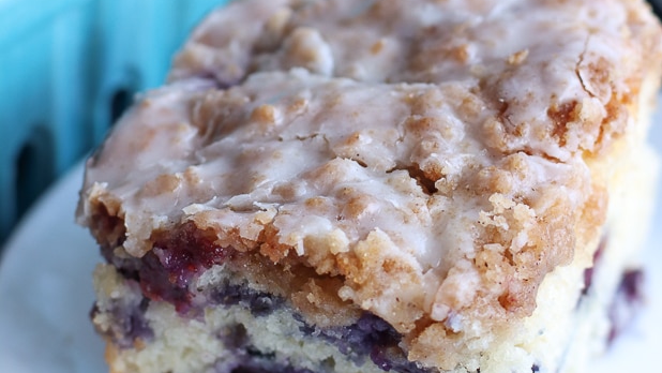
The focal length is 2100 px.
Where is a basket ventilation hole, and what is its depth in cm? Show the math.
Location: (33, 170)
Endpoints: (18, 217), (42, 134)
Apparent span = sqrt((42 - 18)^2 + (217 - 134)^2) = 86 px
True span ≈ 1.4 cm
Distance from the camera = focal length * true span / apparent span = 2100 * 1.4 / 86 = 34.2 cm
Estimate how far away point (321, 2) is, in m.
0.310
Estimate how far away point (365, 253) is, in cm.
26.7
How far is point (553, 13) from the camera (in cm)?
29.9
